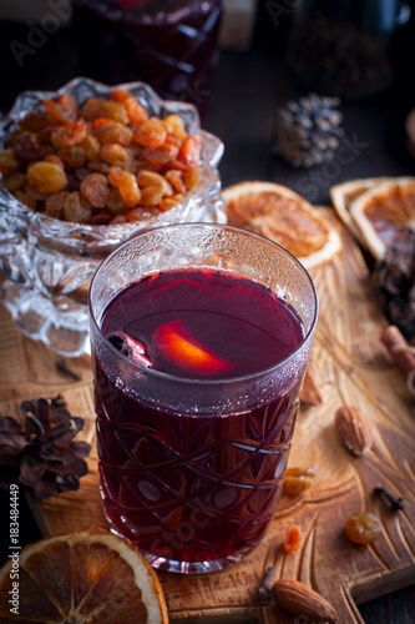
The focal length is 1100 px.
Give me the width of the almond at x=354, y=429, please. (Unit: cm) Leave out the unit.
1.1
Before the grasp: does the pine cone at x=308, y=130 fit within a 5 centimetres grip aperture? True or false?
true
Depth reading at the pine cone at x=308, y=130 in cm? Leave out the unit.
54.9
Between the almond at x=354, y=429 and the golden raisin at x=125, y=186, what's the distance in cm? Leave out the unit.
11.9
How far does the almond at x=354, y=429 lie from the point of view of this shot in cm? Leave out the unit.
39.4
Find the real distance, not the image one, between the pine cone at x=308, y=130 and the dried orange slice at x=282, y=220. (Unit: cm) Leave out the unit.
8.8
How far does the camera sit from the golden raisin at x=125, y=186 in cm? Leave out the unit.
38.9
